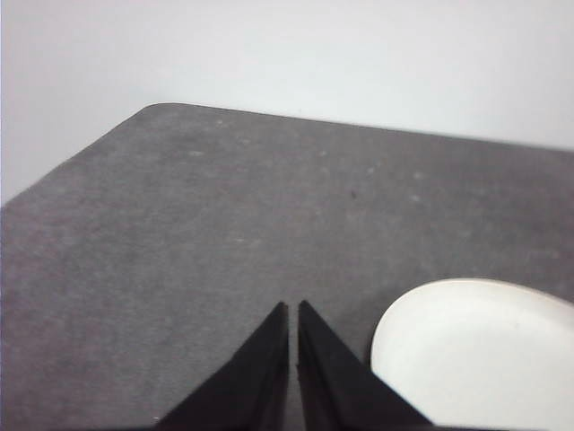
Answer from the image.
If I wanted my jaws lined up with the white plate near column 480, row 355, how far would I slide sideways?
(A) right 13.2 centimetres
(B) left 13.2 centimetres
A
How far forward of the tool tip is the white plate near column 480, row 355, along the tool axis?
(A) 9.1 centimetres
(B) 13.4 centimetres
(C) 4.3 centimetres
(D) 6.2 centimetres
B
